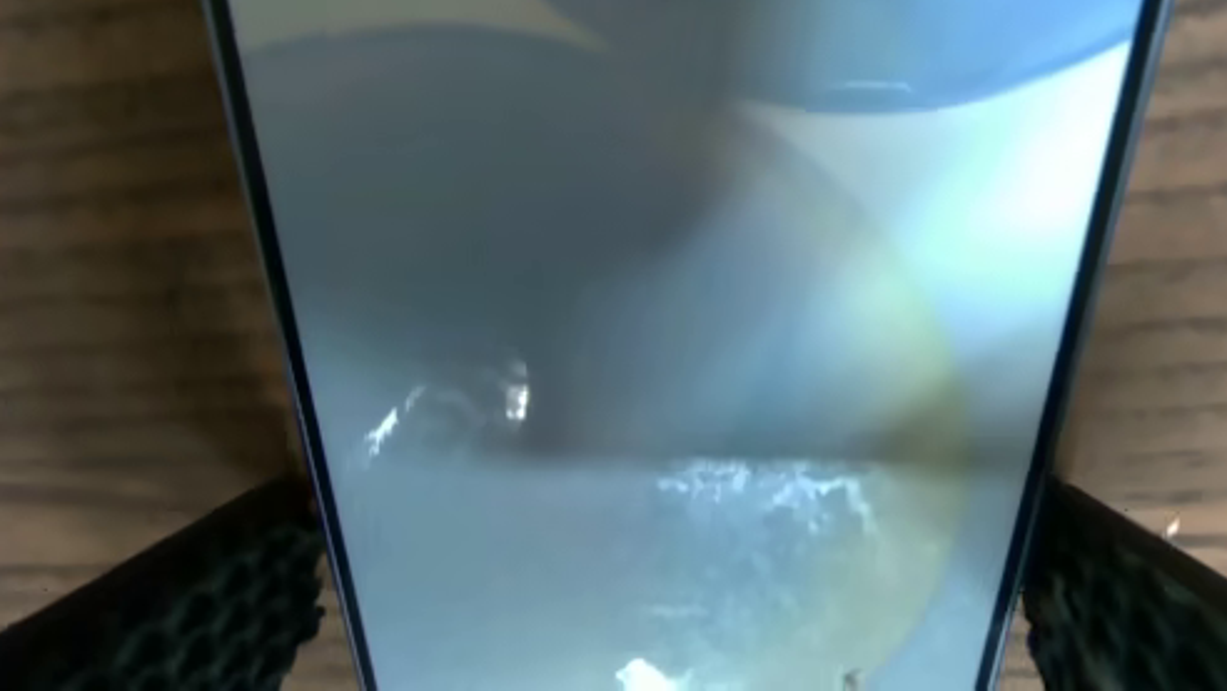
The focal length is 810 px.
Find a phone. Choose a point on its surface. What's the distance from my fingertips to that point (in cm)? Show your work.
Where the fingertips would meet: at (639, 530), depth ≈ 9.5 cm
Phone: at (687, 68), depth ≈ 6.3 cm
Forward = object depth − fingertip depth = 6.3 − 9.5 = -3.2 cm
Right of the fingertips ≈ 0.4 cm
Down from the fingertips ≈ -4.7 cm
Total distance = √(forward² + right² + down²) = √((-3.2)² + 0.4² + (-4.7)²) = 5.7 cm
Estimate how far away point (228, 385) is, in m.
0.089
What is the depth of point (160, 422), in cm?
9.1
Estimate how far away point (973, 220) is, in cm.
6.9
